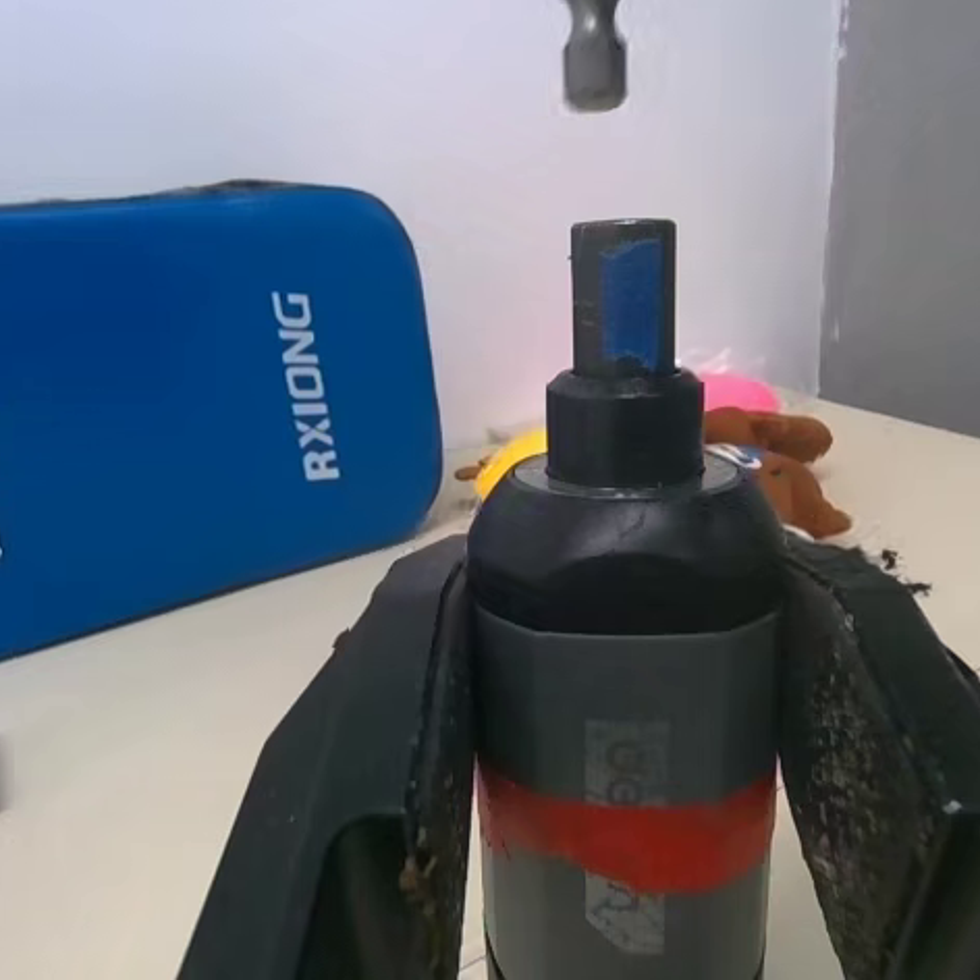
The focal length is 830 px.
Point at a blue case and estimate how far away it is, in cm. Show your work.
Pixel: (158, 480)
Endpoints: (129, 200), (166, 607)
Size in pixels = √((166 - 129)² + (607 - 200)²) = 409 px
True size ≈ 19.3 cm
Distance = focal length × true size / size in pixels = 830 × 19.3 / 409 = 39.2 cm
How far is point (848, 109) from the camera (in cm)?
74.5
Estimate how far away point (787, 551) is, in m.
0.089
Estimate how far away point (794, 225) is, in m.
0.773
